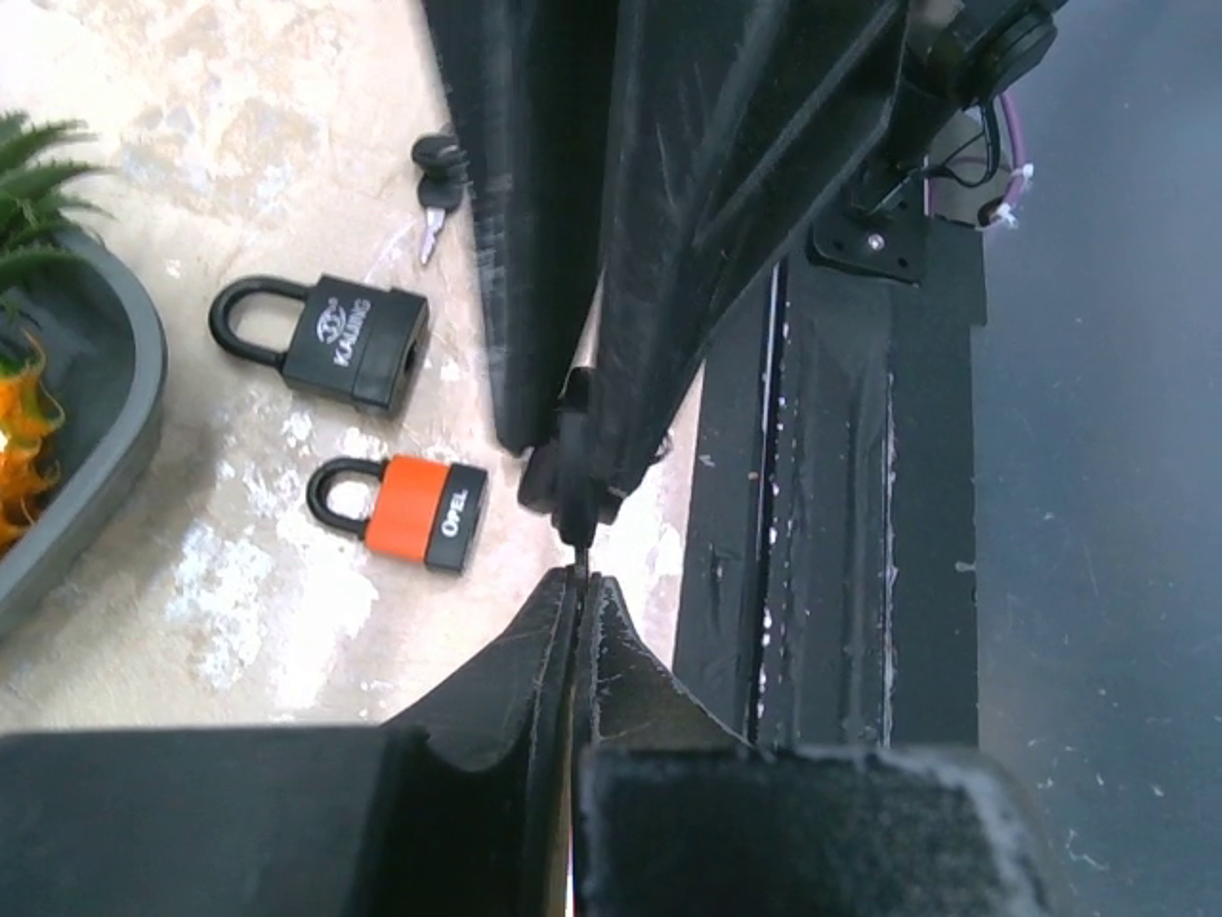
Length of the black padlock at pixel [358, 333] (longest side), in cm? 9
